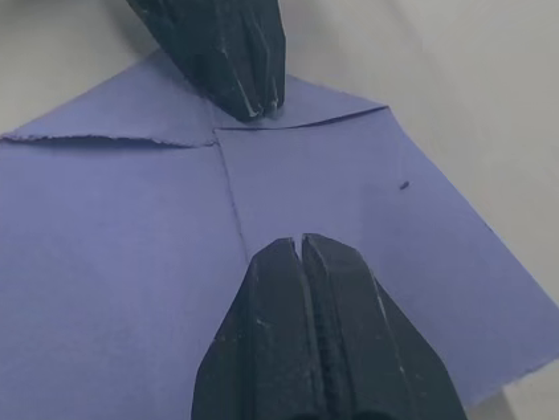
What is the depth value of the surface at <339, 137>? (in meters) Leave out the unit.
0.135
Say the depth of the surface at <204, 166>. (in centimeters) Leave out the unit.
11.8
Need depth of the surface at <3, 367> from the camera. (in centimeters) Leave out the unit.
8.0
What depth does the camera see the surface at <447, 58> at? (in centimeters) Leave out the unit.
18.4
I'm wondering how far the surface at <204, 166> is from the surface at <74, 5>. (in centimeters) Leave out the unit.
7.9
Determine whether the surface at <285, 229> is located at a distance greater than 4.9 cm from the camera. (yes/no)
Yes.
